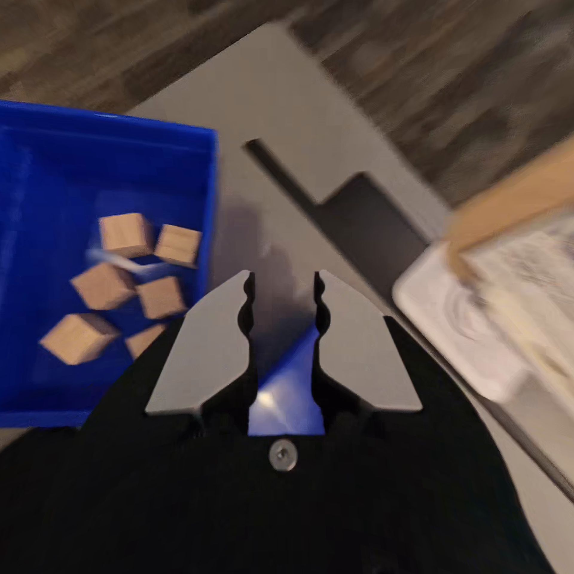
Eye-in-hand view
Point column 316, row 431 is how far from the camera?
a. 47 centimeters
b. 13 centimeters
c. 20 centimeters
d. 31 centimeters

d. 31 centimeters

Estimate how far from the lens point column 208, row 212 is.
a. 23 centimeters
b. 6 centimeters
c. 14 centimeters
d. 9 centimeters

a. 23 centimeters

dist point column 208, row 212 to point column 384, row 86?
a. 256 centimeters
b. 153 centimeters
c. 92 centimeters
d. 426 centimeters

b. 153 centimeters

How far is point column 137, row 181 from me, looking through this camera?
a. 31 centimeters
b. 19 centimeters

a. 31 centimeters

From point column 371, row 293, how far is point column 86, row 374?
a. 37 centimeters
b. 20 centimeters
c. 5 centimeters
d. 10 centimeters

a. 37 centimeters

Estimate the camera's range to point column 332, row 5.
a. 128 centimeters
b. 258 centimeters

a. 128 centimeters

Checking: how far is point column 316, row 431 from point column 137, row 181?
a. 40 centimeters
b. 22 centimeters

a. 40 centimeters

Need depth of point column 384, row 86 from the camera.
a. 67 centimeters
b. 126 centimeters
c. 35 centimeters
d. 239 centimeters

b. 126 centimeters

